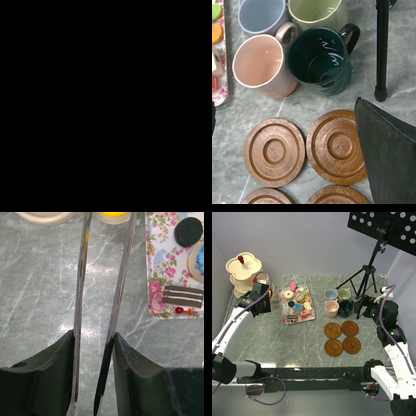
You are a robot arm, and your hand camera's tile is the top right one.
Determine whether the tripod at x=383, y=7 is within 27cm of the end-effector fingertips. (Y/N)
Y
